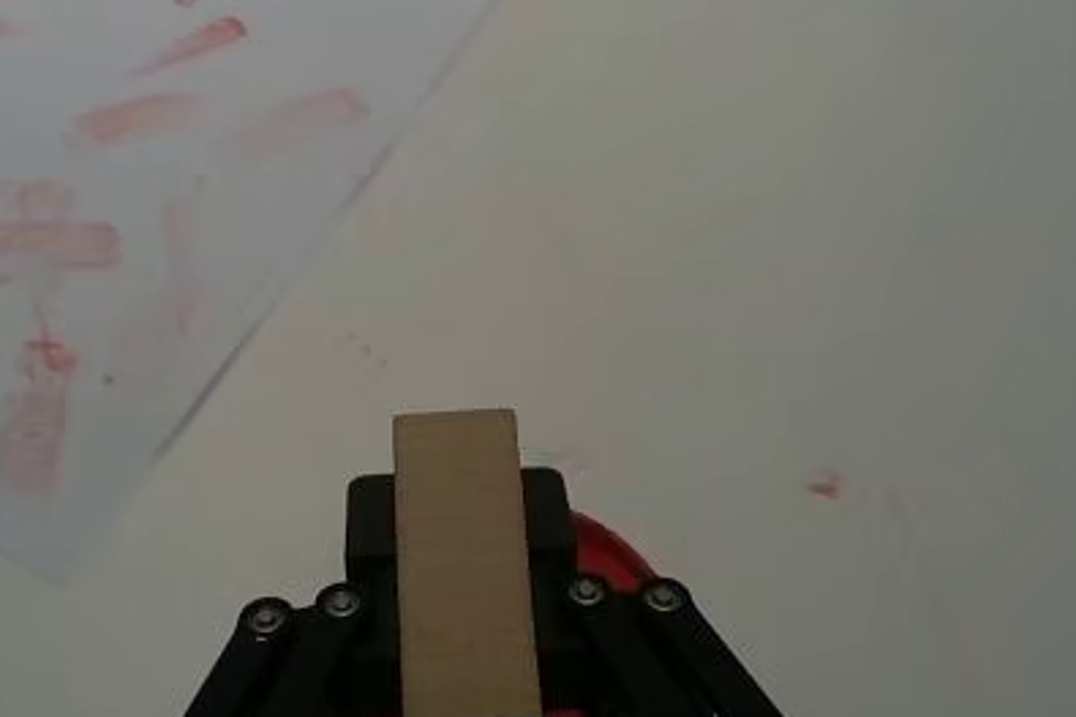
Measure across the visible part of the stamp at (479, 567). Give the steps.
Physical span: about 1.7 cm
Edge pixels: (397, 571), (528, 565)
Span in pixels = sqrt((528 - 397)^2 + (571 - 565)^2) = 131 px
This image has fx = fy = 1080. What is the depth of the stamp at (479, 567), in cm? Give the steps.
Distance from the camera = focal length * physical span / span in pixels = 1080 * 1.7 / 131 = 14.0 cm
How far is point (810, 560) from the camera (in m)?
0.226
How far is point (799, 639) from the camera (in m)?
0.216
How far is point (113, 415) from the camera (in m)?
0.235
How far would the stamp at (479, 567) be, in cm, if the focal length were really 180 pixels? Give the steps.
Distance from the camera = focal length * physical span / span in pixels = 180 * 1.7 / 131 = 2.3 cm
